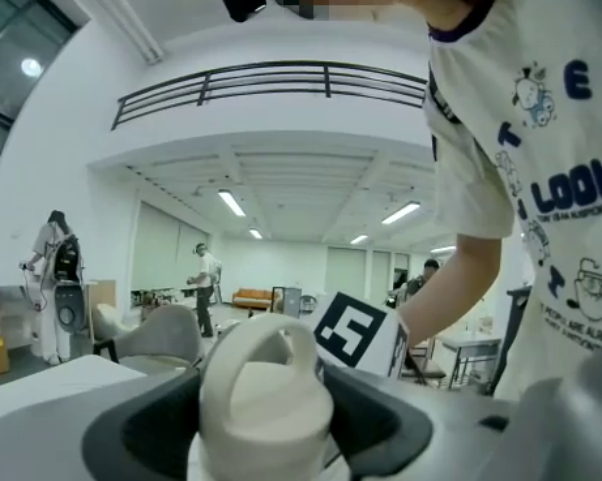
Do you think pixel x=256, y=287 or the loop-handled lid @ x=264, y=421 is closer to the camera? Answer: loop-handled lid @ x=264, y=421
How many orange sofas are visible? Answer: Just one.
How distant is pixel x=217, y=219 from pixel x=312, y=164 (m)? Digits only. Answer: 3.57
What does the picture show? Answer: A wide-angle gripper view shows a white object with a loop on top held between dark gripper fingers, with a person in a printed white T-shirt close by and other people in a large white room behind.
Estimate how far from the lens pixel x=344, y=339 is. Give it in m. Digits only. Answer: 0.15
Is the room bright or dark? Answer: The room is brightly lit by white ceiling lights.
